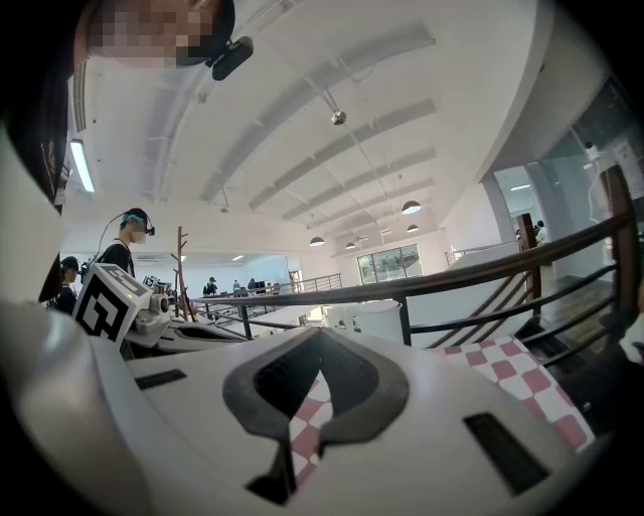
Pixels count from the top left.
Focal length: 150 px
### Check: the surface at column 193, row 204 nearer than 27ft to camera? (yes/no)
yes

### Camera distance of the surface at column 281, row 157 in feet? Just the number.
10.2

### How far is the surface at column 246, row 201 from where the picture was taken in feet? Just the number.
14.6

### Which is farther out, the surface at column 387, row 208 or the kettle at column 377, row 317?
surface at column 387, row 208

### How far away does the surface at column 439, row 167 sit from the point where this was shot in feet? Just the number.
11.0

